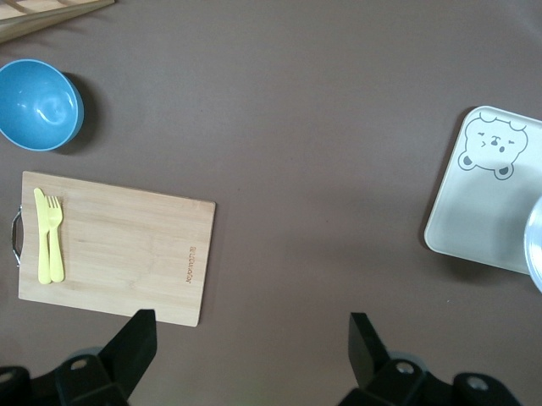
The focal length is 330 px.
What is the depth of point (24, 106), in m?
0.53
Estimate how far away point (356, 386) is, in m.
0.65
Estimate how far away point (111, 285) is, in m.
0.60
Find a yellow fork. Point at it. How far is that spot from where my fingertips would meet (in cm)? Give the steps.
Where the fingertips would meet: at (253, 330), depth ~ 16.4 cm
Yellow fork: at (55, 211), depth ~ 56.6 cm
Forward = object depth - fingertip depth = 56.6 - 16.4 = 40.2 cm
Right of the fingertips ~ -36.9 cm
Down from the fingertips ~ -5.4 cm
Straight-line distance = sqrt(forward**2 + right**2 + down**2) = sqrt(40.2**2 + (-36.9)**2 + (-5.4)**2) = 54.8 cm
